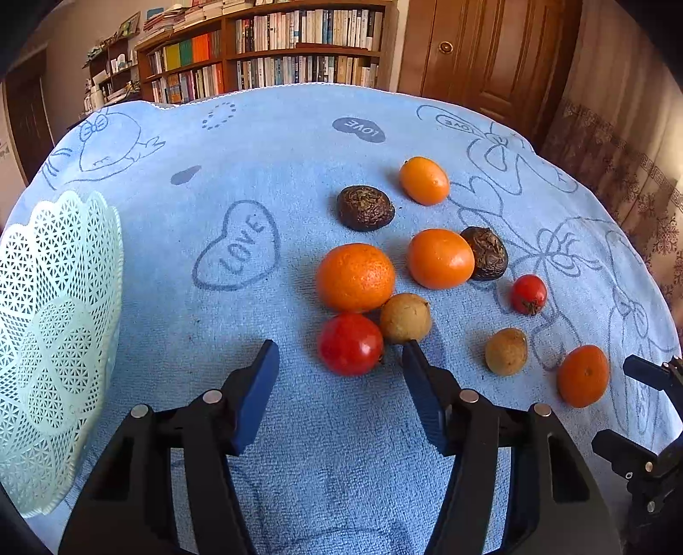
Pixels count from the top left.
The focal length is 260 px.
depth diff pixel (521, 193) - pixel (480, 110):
-29.3 in
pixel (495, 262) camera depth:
6.0 in
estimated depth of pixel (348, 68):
36.0 in
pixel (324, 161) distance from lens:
9.2 in
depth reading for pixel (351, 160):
9.4 in
